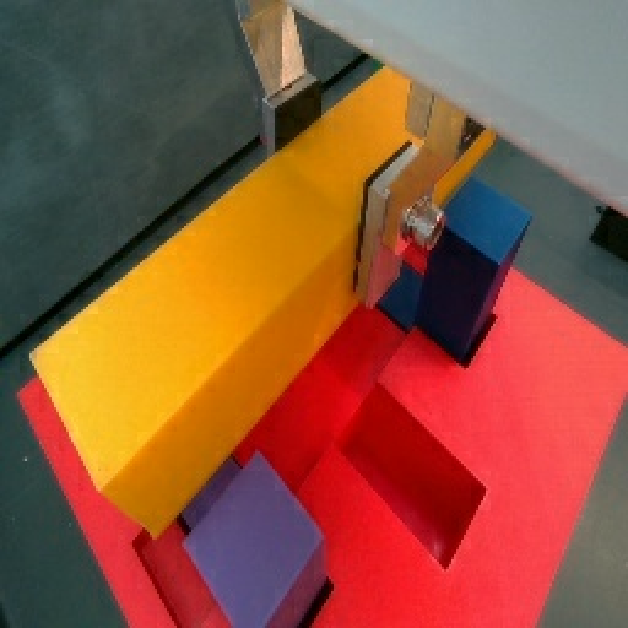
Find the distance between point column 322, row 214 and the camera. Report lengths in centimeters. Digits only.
12
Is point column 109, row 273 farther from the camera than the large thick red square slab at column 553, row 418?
Yes.
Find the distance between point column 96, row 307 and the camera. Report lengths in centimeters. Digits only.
10
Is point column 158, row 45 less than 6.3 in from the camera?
No.
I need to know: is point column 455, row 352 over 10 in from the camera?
No.
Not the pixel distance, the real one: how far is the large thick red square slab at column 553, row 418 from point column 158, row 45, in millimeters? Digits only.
350
